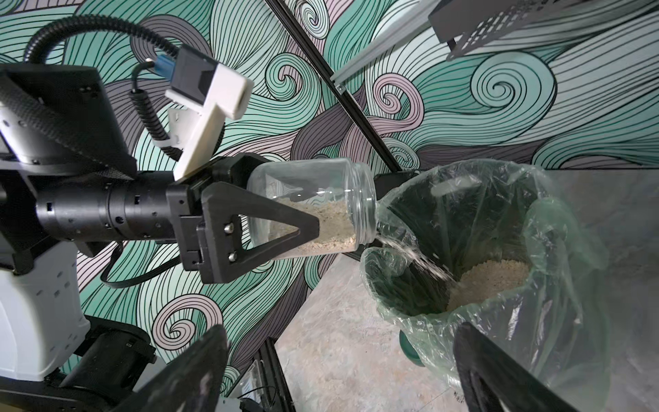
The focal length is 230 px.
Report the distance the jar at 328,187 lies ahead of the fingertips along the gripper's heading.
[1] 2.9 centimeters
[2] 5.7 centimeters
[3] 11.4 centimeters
[3] 11.4 centimeters
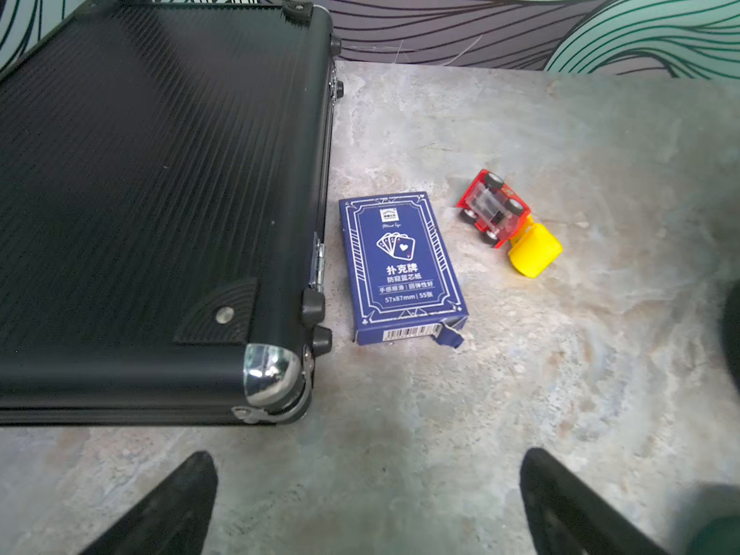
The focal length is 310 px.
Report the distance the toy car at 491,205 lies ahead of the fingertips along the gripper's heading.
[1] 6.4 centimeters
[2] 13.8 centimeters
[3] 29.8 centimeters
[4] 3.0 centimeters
[2] 13.8 centimeters
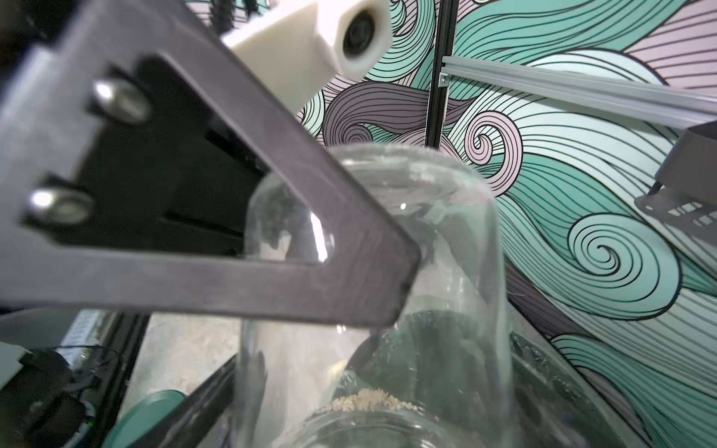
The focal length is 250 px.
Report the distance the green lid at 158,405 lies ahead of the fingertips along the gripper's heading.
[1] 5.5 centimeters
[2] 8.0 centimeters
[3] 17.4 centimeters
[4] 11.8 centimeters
[4] 11.8 centimeters
